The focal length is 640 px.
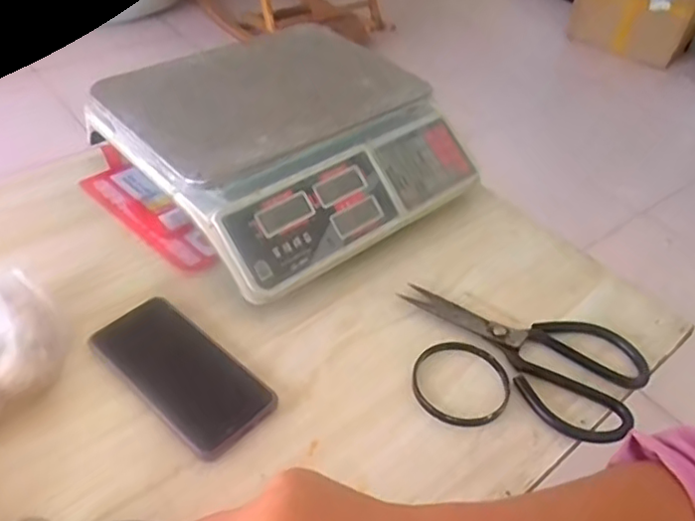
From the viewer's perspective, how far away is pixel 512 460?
498 mm

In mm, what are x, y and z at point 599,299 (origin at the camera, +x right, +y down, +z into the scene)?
(250, 39, 631)

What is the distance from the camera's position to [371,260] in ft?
2.184

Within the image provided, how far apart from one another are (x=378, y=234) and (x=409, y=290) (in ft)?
0.228

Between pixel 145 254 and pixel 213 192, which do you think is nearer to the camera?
pixel 213 192

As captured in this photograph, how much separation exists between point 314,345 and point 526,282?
0.227 meters

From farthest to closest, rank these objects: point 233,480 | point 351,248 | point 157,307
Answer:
point 351,248
point 157,307
point 233,480

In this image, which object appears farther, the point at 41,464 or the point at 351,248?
the point at 351,248

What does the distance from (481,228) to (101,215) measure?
415mm

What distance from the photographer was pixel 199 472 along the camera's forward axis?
478 mm

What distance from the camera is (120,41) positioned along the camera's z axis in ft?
8.383

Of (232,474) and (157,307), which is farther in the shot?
(157,307)

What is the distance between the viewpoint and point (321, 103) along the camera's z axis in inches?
27.19

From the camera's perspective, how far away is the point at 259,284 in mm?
576

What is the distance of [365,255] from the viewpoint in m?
0.670

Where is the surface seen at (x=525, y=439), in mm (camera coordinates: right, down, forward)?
(143, 144, 511)

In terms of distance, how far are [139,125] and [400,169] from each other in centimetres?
27.0

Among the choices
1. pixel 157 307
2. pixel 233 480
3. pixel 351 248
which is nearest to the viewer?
pixel 233 480

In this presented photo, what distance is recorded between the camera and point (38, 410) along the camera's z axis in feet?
1.670

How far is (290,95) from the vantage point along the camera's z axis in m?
0.699

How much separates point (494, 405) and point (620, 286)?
21.7 centimetres

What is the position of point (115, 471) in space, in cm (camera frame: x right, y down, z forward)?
(-17.4, 15.9, 47.8)
